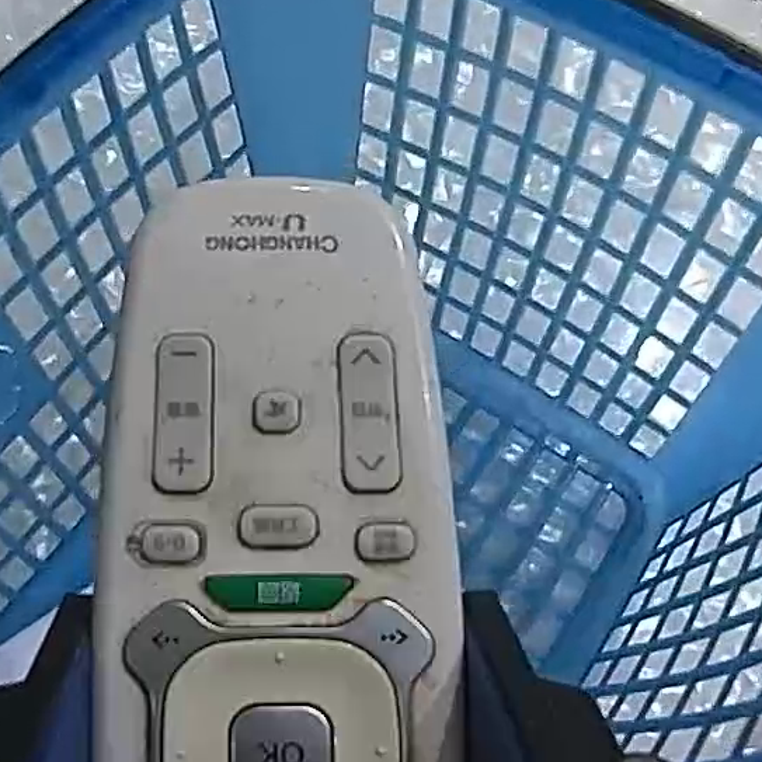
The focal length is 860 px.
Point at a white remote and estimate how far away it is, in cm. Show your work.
Pixel: (278, 574)
Edge pixels: (96, 658), (460, 658)
Apparent span = 460 - 96 = 364 px
Real span ≈ 4.5 cm
Distance = focal length × real span / apparent span = 860 × 4.5 / 364 = 10.6 cm
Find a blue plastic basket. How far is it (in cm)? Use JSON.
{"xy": [707, 315], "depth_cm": 18.5}
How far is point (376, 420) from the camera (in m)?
0.112
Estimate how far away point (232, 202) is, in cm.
12.5
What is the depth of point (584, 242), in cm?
20.0
